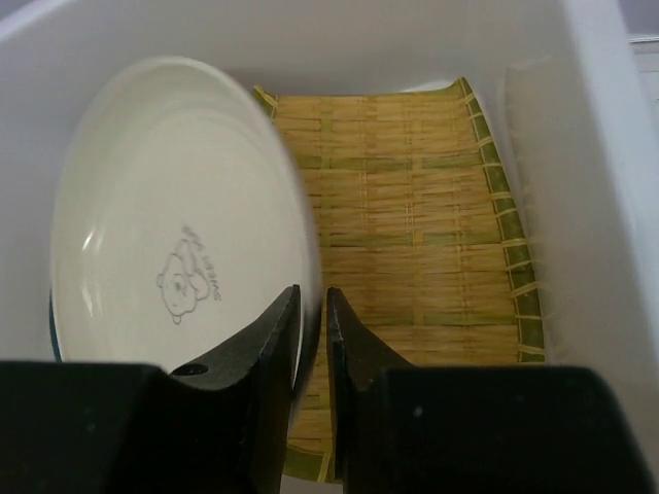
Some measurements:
i need the depth for the cream plate seen at (176, 237)
Reply in plain English. 0.189 metres, roughly.
Please tell me the depth of the white plastic bin seen at (608, 206) as seen from the camera. Reply in plain English. 0.098 metres or so.
Given the spot at (73, 60) and the spot at (595, 216), return the one farther from the camera. Reply in plain English. The spot at (73, 60) is the farther one.
What depth would a depth sensor at the camera report for the yellow woven-look plate seen at (412, 237)? Reply in plain English. The camera is 0.231 metres from the yellow woven-look plate seen at (412, 237).
Tell me which of the spot at (255, 261) and the spot at (15, 86) is more distant from the lens. Reply in plain English. The spot at (15, 86) is the more distant one.
Tell me how far into the scene the spot at (62, 279) sits, measured from the camera. Reply in plain English. 0.215 metres.
